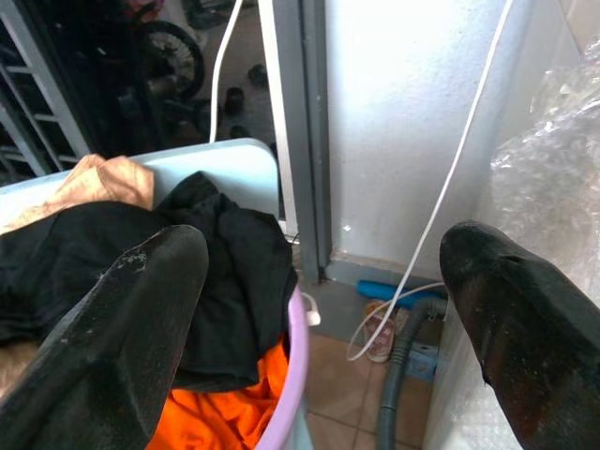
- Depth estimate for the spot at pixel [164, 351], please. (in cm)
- about 7.4 cm
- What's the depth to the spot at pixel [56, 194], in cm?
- about 39.4 cm
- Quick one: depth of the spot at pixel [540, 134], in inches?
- about 7.0 in
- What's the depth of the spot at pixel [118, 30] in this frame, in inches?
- about 37.3 in
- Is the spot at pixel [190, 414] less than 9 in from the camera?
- no
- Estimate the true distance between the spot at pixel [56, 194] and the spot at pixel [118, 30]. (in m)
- about 0.751 m
